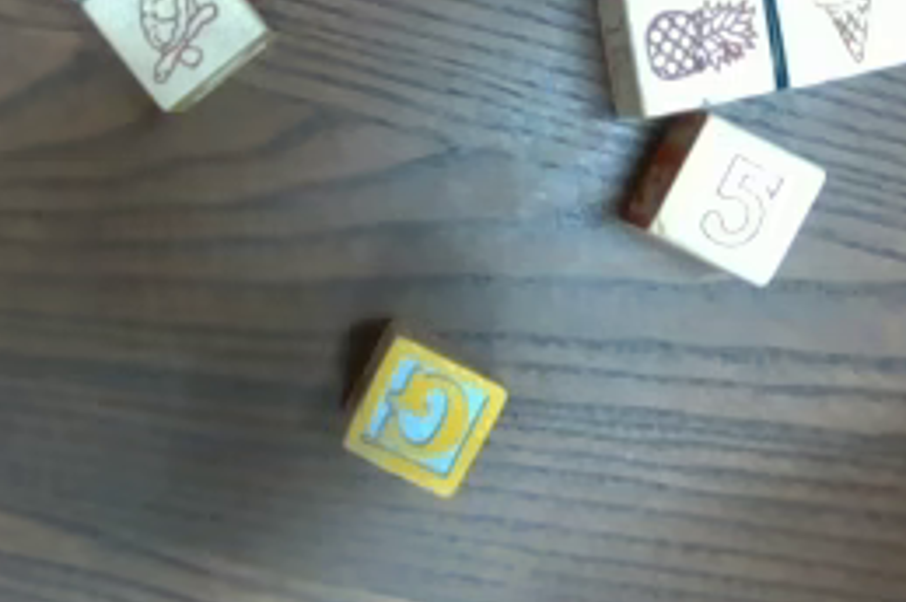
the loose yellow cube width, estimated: 3.1 cm.
